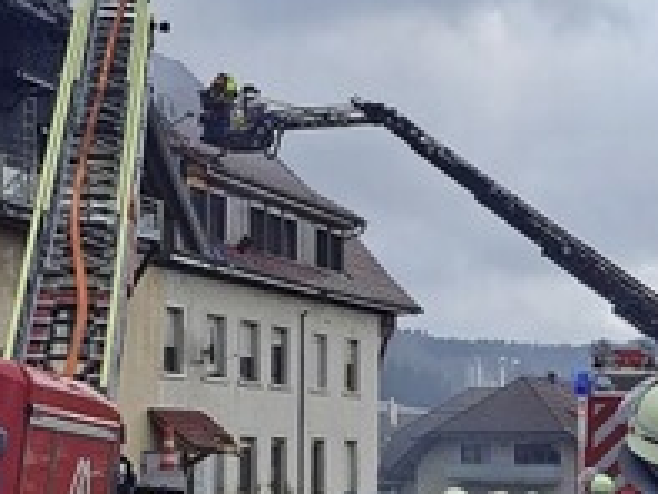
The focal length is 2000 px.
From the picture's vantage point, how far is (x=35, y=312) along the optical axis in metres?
21.6

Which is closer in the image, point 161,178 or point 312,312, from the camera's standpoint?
point 161,178

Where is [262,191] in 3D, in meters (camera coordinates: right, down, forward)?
(-1.42, -1.17, 42.57)

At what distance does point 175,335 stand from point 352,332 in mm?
9228

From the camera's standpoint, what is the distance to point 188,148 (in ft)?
127

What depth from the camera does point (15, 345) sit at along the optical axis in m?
20.9

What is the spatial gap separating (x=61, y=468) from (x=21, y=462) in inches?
39.7

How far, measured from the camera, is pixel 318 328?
45.2 meters

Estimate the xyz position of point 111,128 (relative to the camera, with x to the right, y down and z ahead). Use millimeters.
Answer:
(-2598, -1419, 23913)

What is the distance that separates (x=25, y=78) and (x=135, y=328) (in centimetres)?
665

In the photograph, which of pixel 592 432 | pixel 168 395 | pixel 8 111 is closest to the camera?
pixel 592 432

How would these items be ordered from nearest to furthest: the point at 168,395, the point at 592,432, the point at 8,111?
the point at 592,432 → the point at 8,111 → the point at 168,395

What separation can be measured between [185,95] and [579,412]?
29.9m

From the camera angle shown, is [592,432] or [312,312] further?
[312,312]

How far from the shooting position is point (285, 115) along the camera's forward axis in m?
40.6

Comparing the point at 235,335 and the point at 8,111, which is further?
the point at 235,335

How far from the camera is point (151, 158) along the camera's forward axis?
113ft

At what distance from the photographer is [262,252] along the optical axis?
43.4 metres

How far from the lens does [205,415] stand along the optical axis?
3916 centimetres

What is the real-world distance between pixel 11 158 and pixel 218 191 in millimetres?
9554

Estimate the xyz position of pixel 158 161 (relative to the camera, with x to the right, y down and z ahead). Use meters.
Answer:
(-2.95, -1.47, 34.60)

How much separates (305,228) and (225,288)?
5415 millimetres

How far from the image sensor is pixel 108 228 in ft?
75.1
